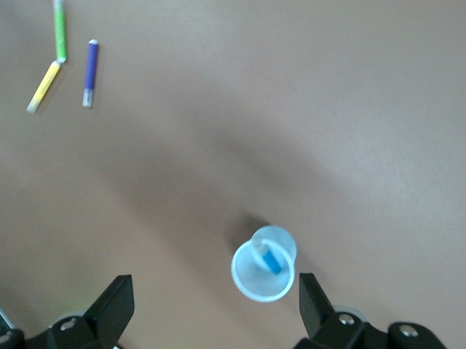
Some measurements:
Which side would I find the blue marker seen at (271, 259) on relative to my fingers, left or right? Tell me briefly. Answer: Right.
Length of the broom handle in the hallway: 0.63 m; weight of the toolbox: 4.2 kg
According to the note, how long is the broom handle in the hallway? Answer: The note says the broom handle is 0.63 m long.
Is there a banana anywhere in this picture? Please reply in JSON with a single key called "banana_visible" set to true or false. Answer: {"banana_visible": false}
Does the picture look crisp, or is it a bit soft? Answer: It looks a bit soft and grainy, with fairly dim, muted lighting.
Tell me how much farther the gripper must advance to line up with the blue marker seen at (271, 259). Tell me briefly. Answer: 29.9 centimeters in the pointing direction.
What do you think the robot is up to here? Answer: It seems to be gathering coloured markers into a pale blue cup.
